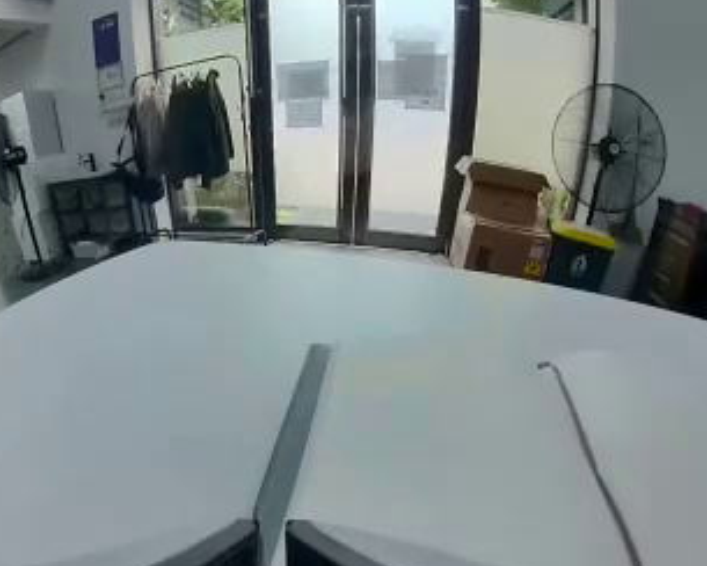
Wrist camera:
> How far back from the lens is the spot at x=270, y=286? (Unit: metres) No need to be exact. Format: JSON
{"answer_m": 0.34}
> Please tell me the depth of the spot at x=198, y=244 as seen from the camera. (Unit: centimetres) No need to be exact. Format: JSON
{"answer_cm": 47}
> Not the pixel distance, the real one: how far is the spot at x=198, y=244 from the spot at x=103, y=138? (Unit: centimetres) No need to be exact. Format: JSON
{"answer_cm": 322}
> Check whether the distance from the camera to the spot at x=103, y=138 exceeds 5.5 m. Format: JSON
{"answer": false}
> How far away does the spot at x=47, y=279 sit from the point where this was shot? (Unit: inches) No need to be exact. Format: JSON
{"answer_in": 96}
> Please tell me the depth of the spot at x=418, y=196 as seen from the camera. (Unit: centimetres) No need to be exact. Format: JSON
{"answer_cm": 285}
